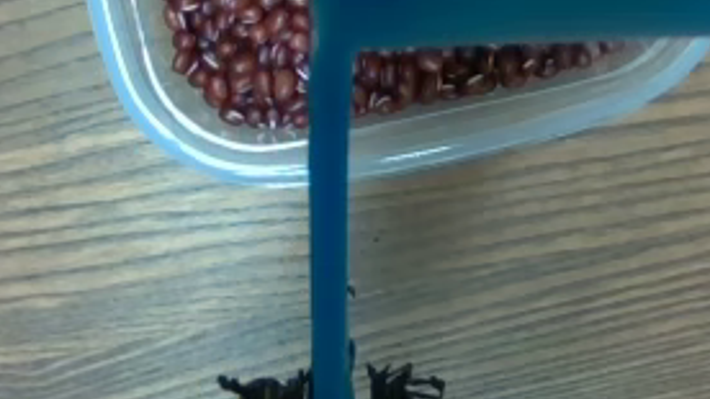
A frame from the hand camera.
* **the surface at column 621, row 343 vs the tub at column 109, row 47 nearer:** The tub at column 109, row 47.
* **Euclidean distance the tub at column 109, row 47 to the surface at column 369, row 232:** 11.7 cm.
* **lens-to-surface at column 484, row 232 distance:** 28.7 cm.
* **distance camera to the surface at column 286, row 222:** 28.4 cm.
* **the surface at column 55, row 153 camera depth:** 28.1 cm.
